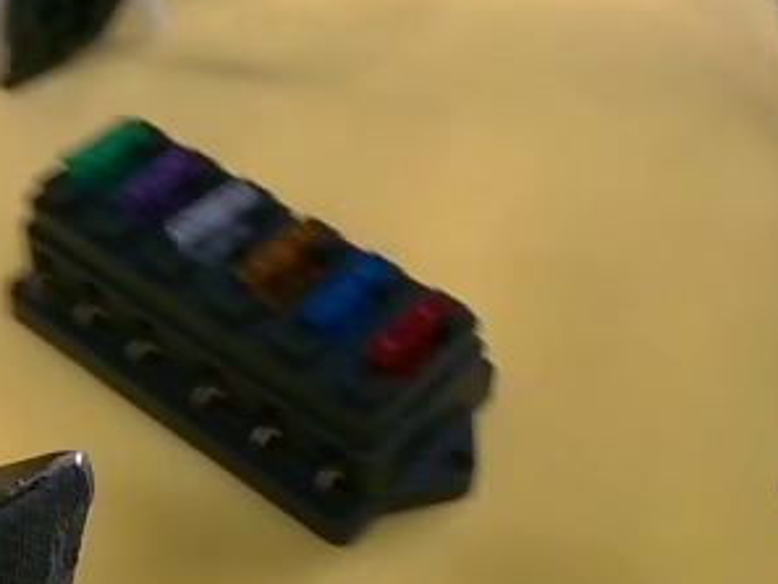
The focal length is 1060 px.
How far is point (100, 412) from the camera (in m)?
0.222
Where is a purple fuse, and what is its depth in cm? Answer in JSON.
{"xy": [155, 192], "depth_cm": 21.0}
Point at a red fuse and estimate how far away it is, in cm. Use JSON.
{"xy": [402, 344], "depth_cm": 18.8}
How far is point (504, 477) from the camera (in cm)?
22.0
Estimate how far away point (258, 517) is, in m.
0.209
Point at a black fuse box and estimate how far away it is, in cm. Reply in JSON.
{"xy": [326, 375], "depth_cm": 18.6}
